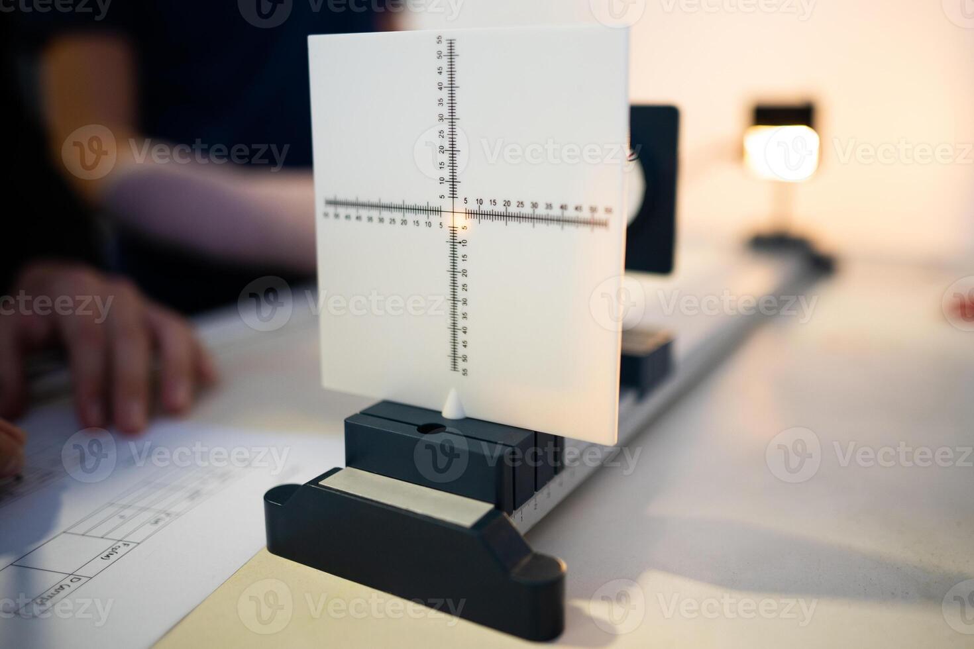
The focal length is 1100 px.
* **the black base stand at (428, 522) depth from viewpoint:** 0.331 m
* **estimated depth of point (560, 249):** 0.342 m
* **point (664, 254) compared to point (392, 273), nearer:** Point (392, 273)
